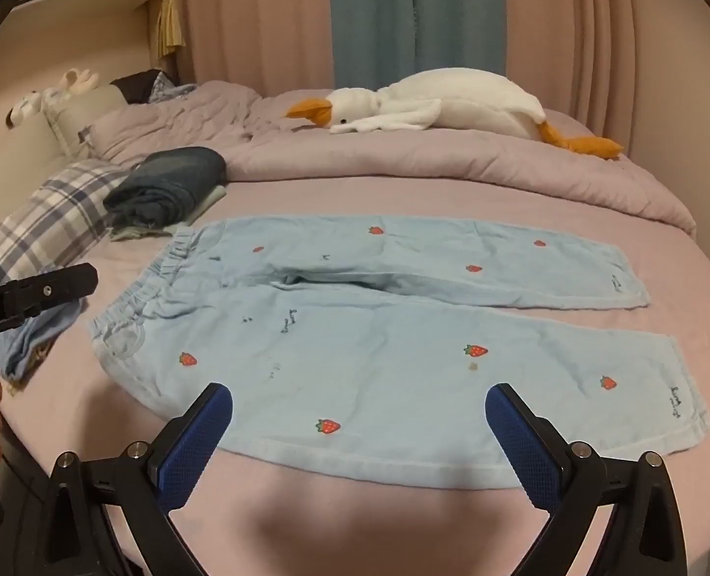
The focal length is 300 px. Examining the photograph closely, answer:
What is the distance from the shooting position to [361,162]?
0.53 metres

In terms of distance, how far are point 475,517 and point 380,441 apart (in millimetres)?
94

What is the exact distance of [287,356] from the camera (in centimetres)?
25.9

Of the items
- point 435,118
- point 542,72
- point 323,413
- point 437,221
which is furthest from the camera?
point 542,72

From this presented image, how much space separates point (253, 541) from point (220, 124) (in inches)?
42.74

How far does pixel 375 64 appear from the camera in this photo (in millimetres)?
1021

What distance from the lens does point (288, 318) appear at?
11.51 inches

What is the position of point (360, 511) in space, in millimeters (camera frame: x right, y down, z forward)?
(3, 152, 164)

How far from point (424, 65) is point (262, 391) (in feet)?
4.33

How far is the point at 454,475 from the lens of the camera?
6.91 inches

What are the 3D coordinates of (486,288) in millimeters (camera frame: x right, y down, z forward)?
(150, -1, 320)

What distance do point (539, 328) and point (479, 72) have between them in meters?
0.67

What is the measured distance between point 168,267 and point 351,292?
0.28 meters

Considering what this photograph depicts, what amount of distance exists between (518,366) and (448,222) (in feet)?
0.84

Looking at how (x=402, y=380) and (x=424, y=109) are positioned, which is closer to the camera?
(x=402, y=380)

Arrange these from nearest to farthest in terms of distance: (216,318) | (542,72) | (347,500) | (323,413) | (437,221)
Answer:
(347,500)
(323,413)
(216,318)
(437,221)
(542,72)

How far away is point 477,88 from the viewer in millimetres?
548

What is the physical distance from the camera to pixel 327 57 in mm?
1006

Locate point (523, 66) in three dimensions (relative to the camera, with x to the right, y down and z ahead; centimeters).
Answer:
(69.6, -94.0, 85.5)

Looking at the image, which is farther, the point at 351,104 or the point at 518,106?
the point at 351,104

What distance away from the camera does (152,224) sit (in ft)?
1.44

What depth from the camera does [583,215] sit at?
428 mm
